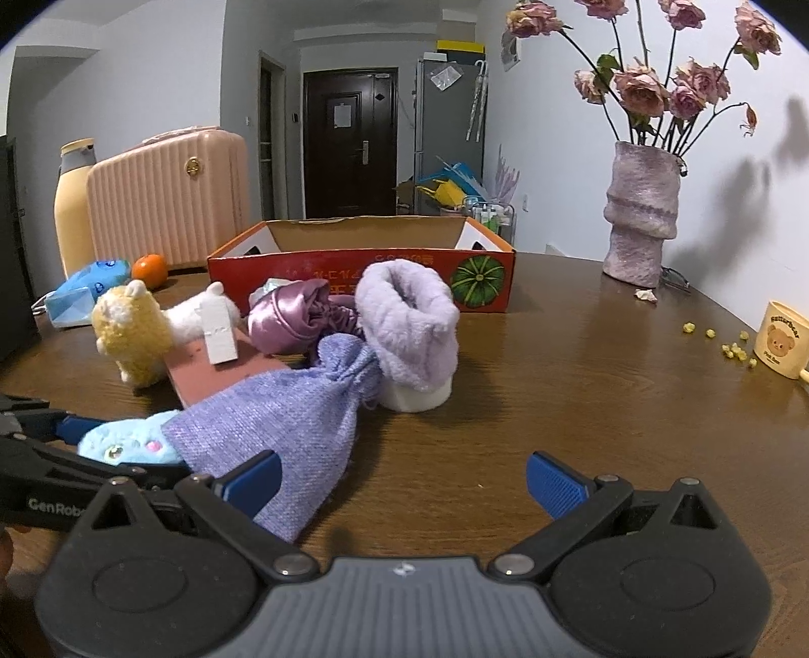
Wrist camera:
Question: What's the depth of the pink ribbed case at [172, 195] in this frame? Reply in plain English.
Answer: 0.471 metres.

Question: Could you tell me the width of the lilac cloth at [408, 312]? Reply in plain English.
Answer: Around 0.060 metres, I'd say.

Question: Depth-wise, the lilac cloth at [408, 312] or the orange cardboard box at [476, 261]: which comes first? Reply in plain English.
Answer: The nearer one is the lilac cloth.

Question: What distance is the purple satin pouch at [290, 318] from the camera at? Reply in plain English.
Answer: Maybe 0.236 metres.

